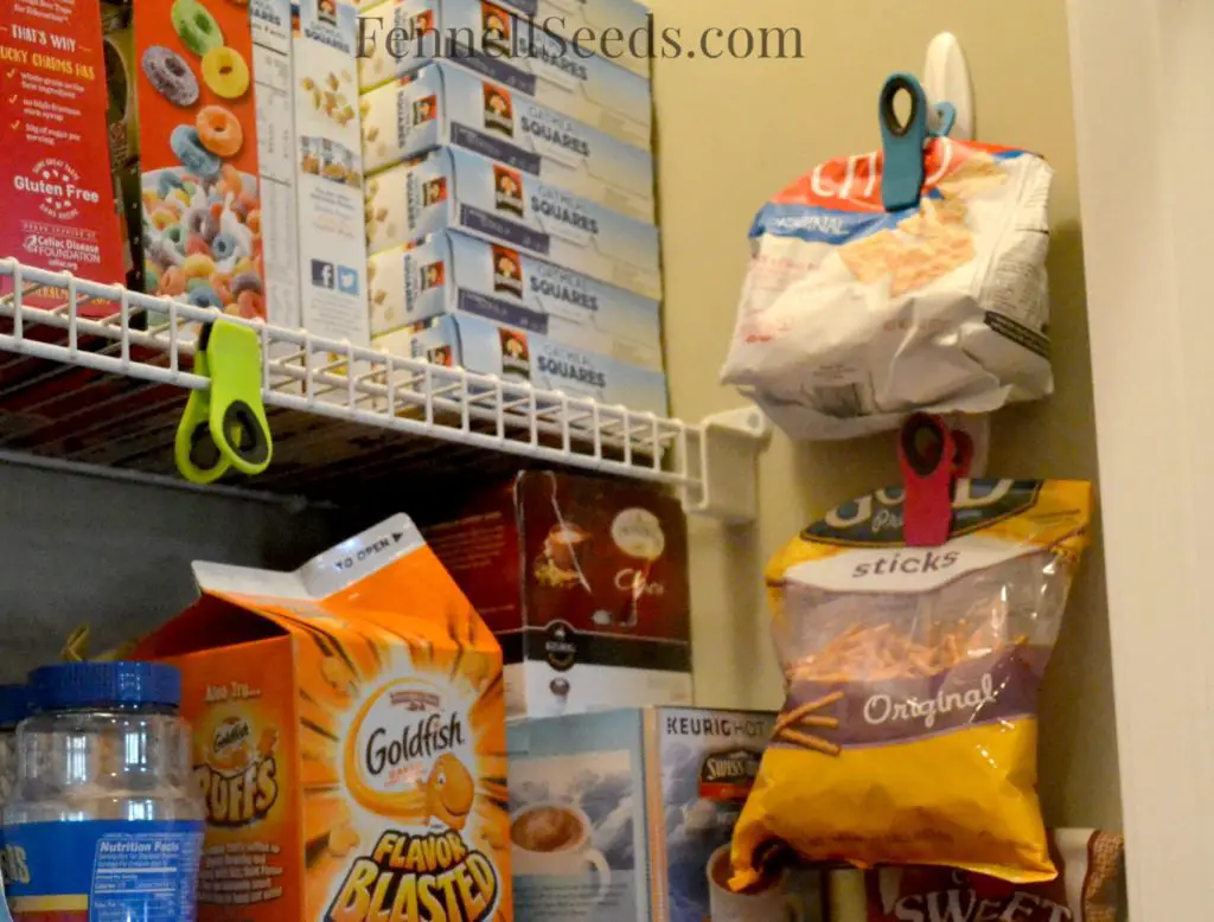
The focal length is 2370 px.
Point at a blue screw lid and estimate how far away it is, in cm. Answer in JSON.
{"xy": [104, 685], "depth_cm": 138.7}
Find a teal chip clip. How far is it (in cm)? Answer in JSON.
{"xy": [902, 143], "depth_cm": 165.1}
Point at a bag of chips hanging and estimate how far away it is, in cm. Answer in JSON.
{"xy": [914, 683], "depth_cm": 157.8}
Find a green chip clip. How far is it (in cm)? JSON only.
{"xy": [224, 409], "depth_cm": 142.7}
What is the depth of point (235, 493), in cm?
175.2
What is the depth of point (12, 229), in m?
1.397
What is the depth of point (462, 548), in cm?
172.2
